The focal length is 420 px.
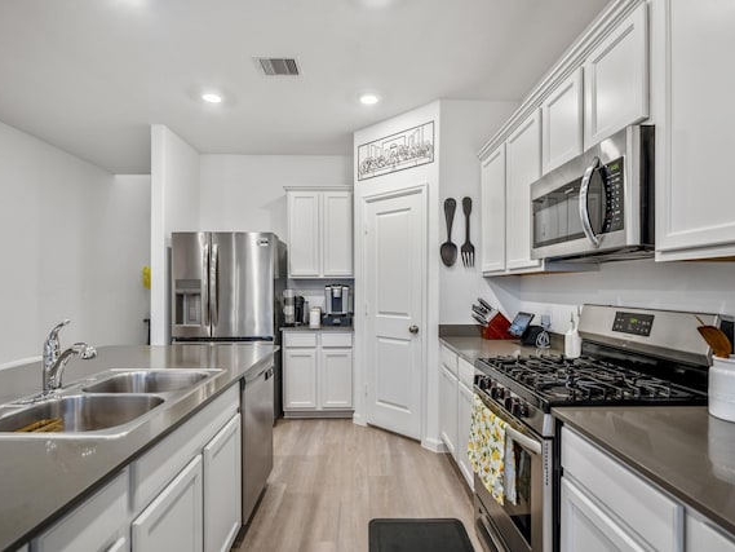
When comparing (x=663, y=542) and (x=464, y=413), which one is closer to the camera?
(x=663, y=542)

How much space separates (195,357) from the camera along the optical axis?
2325 millimetres

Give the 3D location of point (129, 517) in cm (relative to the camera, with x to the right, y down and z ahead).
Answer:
(-59, 60, 105)

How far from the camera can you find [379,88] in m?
3.07

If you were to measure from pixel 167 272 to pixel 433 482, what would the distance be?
2.91 meters

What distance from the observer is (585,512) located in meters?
1.16

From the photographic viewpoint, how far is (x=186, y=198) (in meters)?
4.37

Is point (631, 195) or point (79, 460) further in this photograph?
point (631, 195)

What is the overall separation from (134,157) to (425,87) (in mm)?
3512

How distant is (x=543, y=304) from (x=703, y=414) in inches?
63.6

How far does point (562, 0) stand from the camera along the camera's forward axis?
2.10 meters

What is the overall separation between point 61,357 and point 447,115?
292 cm

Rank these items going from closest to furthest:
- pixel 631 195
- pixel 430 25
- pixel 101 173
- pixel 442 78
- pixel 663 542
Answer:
pixel 663 542, pixel 631 195, pixel 430 25, pixel 442 78, pixel 101 173

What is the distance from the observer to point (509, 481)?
1.61 metres

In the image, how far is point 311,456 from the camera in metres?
3.15

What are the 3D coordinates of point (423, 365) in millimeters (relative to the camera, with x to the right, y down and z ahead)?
(444, 709, 3298)

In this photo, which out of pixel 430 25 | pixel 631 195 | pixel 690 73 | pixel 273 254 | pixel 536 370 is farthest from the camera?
pixel 273 254

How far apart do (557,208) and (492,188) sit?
1.01 m

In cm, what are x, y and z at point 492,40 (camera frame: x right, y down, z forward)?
(75, -141, 247)

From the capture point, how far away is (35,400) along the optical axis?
1459 mm

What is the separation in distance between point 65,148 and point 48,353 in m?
3.89

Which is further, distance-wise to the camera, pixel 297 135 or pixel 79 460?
pixel 297 135

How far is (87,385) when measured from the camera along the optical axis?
170cm
